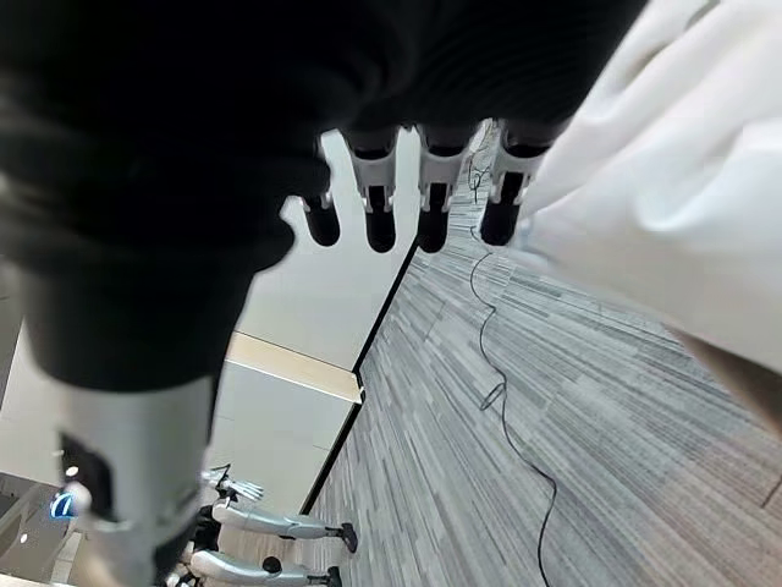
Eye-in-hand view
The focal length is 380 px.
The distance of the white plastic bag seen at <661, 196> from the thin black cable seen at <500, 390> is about 1023 millimetres.
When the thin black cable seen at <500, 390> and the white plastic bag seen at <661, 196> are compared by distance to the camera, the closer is the white plastic bag.
